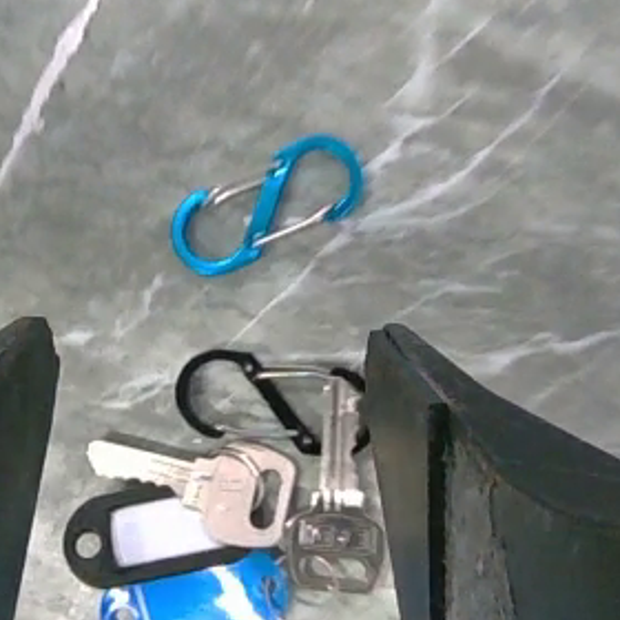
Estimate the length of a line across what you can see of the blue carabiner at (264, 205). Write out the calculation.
Real span ≈ 5.2 cm
Edges: (175, 250), (358, 160)
Span in the image = √((358 − 175)² + (250 − 160)²) = 204 px
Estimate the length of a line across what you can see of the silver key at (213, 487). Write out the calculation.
Real span ≈ 5.1 cm
Edges: (88, 460), (287, 503)
Span in the image = √((287 − 88)² + (503 − 460)²) = 204 px
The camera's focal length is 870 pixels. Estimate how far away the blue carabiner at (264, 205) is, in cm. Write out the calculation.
Depth = focal length × real span / span in the image = 870 × 5.2 / 204 = 22.2 cm
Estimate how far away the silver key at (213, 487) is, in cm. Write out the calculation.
Depth = focal length × real span / span in the image = 870 × 5.1 / 204 = 21.8 cm
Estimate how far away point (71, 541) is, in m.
0.210
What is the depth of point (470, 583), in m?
0.082
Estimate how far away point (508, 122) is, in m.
0.219
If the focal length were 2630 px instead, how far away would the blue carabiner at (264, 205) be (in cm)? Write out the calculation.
Depth = focal length × real span / span in the image = 2630 × 5.2 / 204 = 67.0 cm
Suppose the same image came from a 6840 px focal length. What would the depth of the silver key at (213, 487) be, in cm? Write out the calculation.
Depth = focal length × real span / span in the image = 6840 × 5.1 / 204 = 171.0 cm
